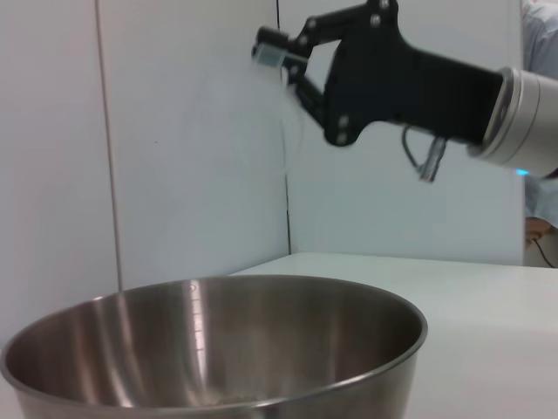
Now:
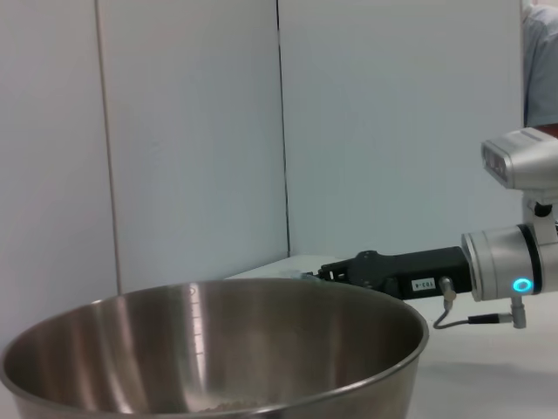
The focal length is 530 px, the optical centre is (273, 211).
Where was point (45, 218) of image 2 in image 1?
[46, 216]
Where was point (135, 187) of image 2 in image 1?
[136, 185]
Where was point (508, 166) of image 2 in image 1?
moved
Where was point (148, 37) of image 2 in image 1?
[148, 36]
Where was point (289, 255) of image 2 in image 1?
[290, 252]
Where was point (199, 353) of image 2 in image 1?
[199, 349]
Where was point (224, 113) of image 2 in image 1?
[224, 111]
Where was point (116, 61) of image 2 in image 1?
[116, 59]
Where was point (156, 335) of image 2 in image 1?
[157, 331]
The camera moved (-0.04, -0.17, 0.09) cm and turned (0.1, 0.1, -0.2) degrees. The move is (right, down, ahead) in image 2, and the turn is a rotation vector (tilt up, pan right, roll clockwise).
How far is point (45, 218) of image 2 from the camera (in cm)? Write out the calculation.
In image 1: (46, 216)
Lens distortion: small
Corrected for the turn = (46, 216) rotated by (-0.1, -0.1, 0.2) degrees = (45, 216)
Shift in y = 216 − 218 = -2 px, too small to triangulate
Depth ≈ 58.4 cm
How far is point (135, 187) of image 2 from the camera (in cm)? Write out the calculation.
In image 1: (136, 185)
Lens distortion: small
Corrected for the turn = (136, 185) rotated by (-0.1, -0.1, 0.2) degrees = (135, 185)
Shift in y = 185 − 187 = -2 px, too small to triangulate
Depth ≈ 68.7 cm
